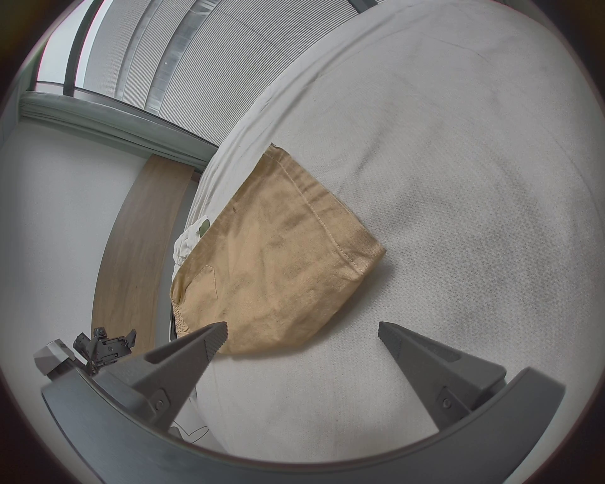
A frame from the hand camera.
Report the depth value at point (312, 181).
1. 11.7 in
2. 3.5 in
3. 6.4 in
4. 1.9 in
3
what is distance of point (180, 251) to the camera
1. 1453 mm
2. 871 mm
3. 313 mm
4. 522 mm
4
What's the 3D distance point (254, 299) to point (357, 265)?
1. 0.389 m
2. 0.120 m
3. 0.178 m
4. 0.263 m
2
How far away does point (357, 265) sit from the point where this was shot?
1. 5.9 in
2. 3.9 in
2
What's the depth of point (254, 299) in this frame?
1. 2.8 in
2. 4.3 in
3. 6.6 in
3
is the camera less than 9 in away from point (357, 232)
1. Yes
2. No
1
